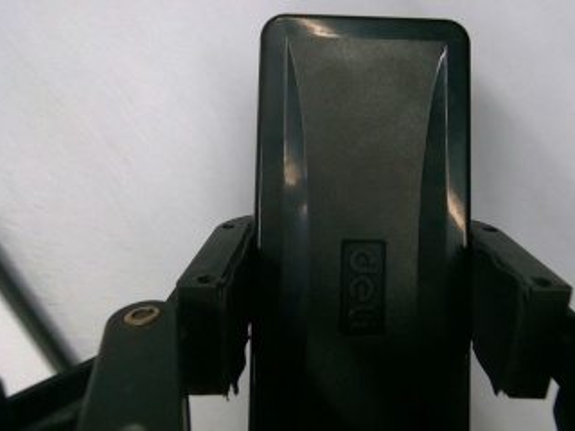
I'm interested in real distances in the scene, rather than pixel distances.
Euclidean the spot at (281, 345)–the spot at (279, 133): 4.3 centimeters
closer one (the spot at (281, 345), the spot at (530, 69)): the spot at (281, 345)
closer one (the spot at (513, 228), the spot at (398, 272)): the spot at (398, 272)
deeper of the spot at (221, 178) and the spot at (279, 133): the spot at (221, 178)
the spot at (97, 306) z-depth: 12.6 centimeters
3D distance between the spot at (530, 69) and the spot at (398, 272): 10.0 centimeters
